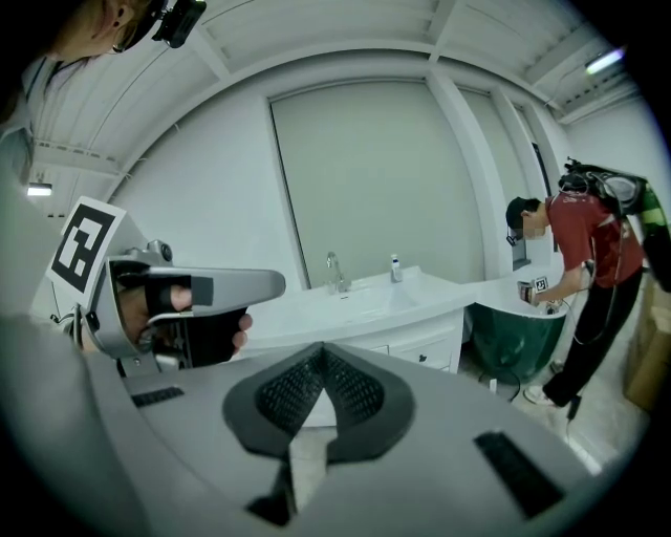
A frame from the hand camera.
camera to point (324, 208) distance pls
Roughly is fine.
109 centimeters, roughly.
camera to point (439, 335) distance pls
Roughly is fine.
53 centimeters, roughly.
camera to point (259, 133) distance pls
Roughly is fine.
89 centimeters, roughly.
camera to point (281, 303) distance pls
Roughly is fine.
98 centimeters, roughly.
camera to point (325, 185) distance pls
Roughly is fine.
107 centimeters, roughly.
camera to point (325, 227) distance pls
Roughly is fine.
111 centimeters, roughly.
